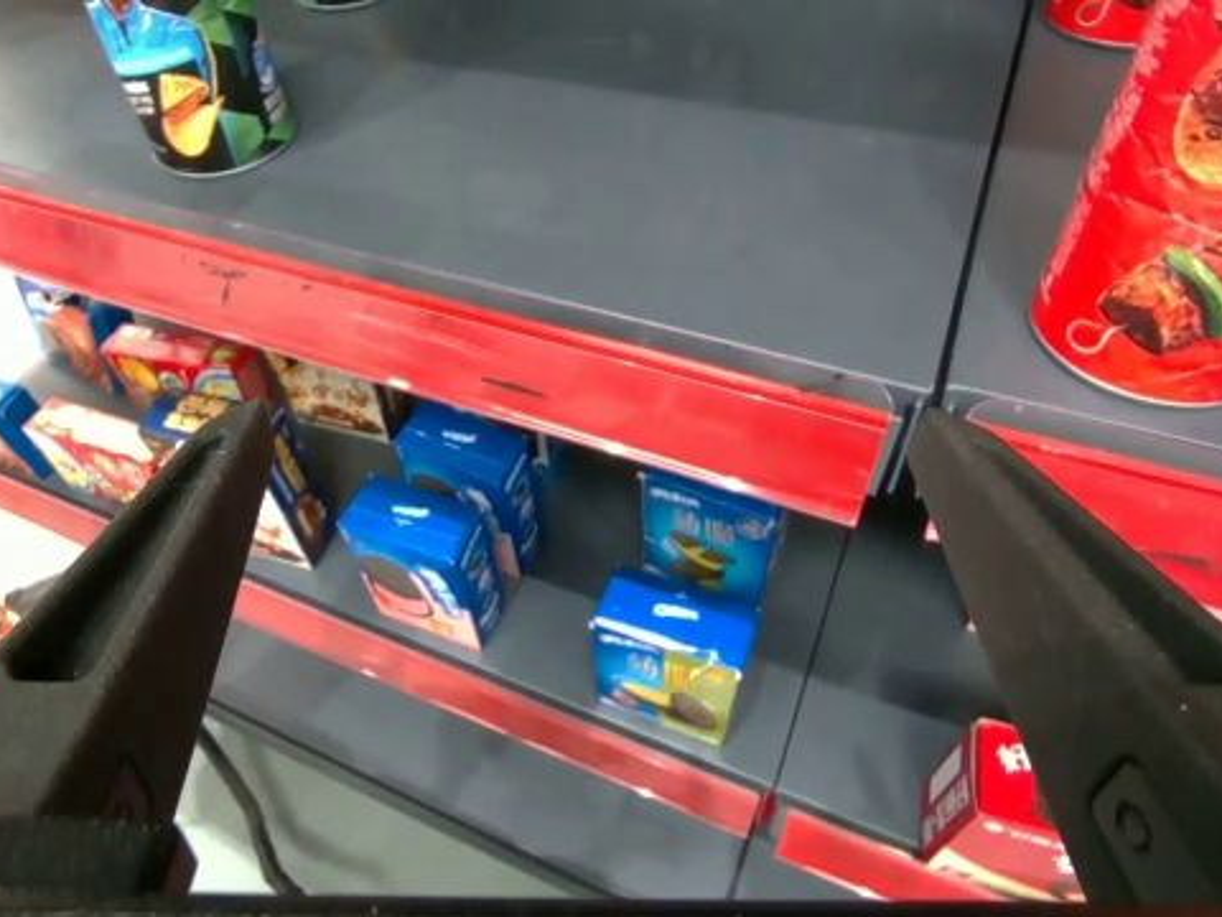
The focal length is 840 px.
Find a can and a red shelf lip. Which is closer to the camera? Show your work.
Can: at (182, 47), depth ≈ 32.7 cm
Red shelf lip: at (675, 411), depth ≈ 28.5 cm
Depths: 28.5 < 32.7
Closer: red shelf lip
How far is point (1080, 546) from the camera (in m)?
0.094
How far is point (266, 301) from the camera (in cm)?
34.5
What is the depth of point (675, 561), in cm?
63.5
